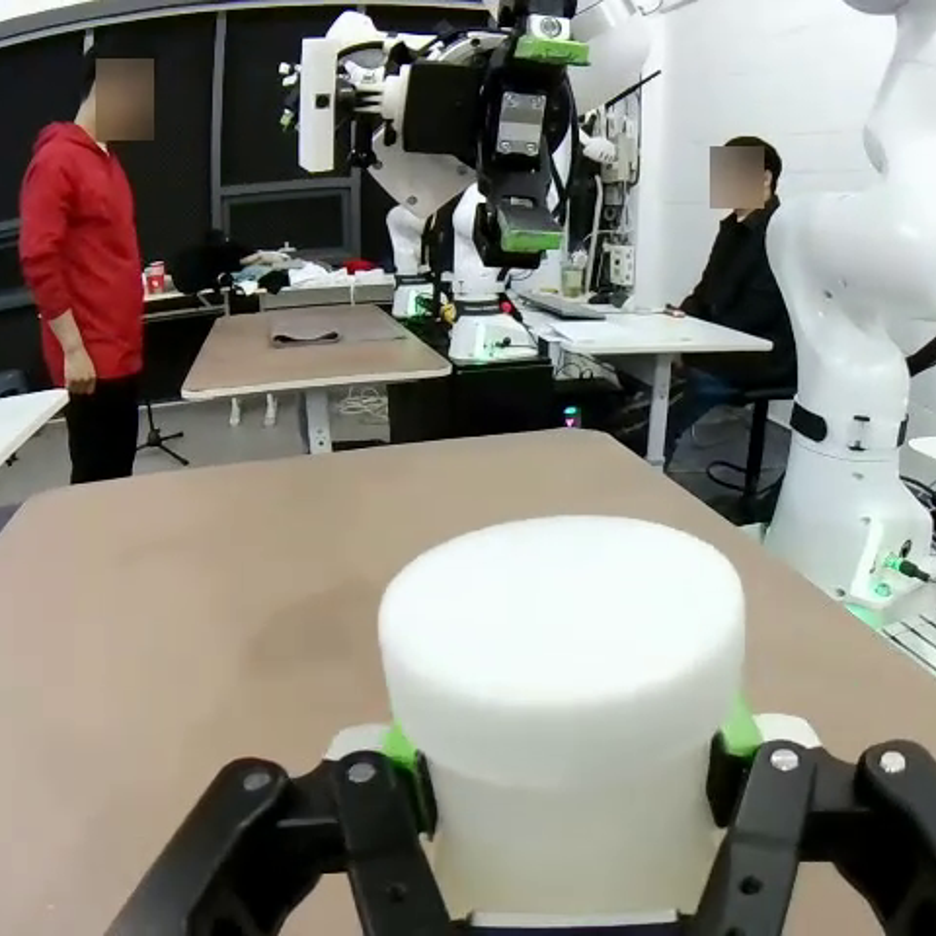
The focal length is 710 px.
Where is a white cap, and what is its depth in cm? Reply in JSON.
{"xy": [562, 648], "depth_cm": 9.7}
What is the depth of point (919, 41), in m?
0.518
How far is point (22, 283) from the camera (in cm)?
329.6
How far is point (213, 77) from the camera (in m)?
3.218
